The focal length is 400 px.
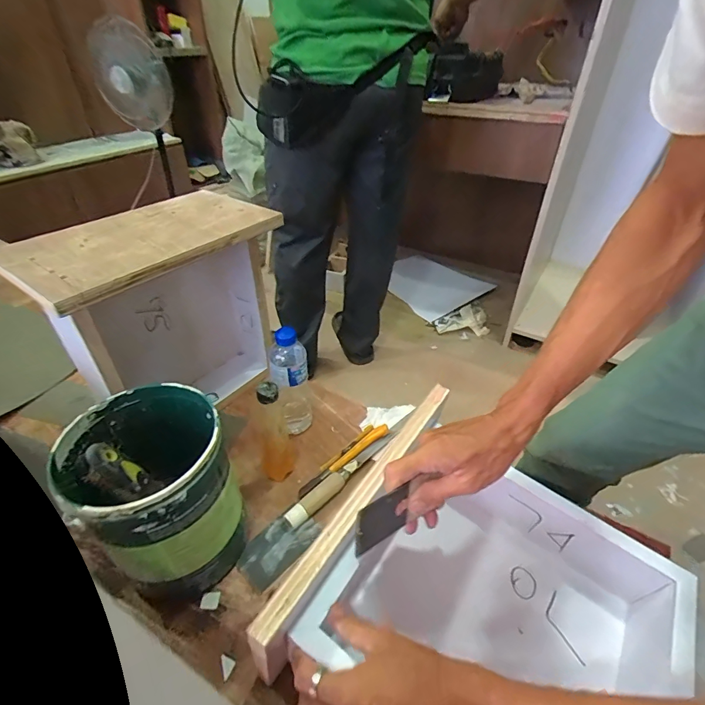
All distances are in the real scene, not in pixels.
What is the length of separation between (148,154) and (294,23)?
160.2 cm

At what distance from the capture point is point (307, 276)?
1.25m

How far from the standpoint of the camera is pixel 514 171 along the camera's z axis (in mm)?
1175

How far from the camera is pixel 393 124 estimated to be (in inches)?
36.98

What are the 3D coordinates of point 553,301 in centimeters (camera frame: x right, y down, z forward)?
(78.3, -19.8, 156.4)

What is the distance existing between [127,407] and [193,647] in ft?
0.98

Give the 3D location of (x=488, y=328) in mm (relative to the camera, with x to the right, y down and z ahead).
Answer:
(569, -99, 1674)

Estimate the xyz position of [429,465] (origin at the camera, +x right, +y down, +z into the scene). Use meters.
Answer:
(0.070, 0.104, 0.370)

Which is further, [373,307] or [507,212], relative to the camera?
[507,212]

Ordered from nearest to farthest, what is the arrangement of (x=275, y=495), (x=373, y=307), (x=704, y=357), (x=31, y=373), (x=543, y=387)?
(x=543, y=387), (x=704, y=357), (x=275, y=495), (x=31, y=373), (x=373, y=307)

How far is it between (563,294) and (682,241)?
53.66 inches

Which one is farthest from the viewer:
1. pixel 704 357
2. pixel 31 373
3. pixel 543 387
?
pixel 31 373

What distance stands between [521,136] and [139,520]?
1.27 m

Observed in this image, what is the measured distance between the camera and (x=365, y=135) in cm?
97.7

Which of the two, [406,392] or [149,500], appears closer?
[149,500]

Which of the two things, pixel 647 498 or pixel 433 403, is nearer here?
pixel 433 403

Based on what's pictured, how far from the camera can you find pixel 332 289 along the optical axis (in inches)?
72.95

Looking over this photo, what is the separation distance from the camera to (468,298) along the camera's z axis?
1857 millimetres

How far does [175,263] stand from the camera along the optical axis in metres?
0.53

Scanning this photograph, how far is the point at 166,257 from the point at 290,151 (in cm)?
55.7

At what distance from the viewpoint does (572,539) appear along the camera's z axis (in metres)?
0.50

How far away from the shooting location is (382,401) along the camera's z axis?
1.39 meters

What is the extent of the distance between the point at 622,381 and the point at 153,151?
2353 mm
